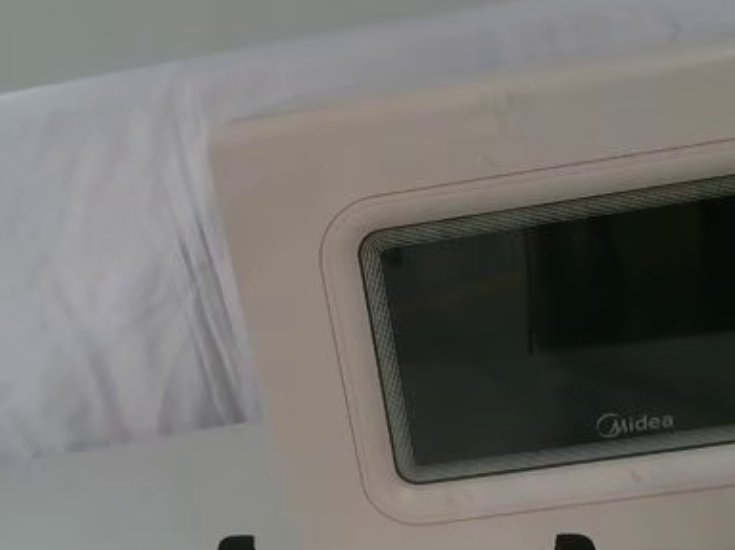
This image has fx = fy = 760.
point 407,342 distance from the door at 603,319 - 89 mm
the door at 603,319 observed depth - 344 mm
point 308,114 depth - 318 mm
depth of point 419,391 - 355 mm
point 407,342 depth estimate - 348 mm
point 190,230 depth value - 682 mm
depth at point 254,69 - 654 mm
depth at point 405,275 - 338 mm
